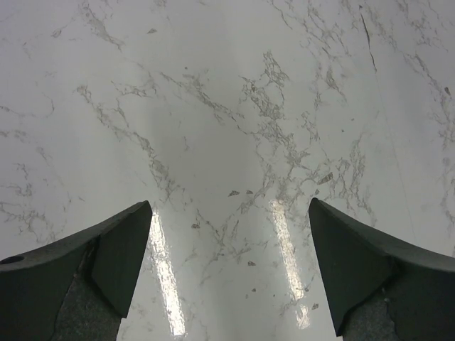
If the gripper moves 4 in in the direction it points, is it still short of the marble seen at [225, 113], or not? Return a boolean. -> True
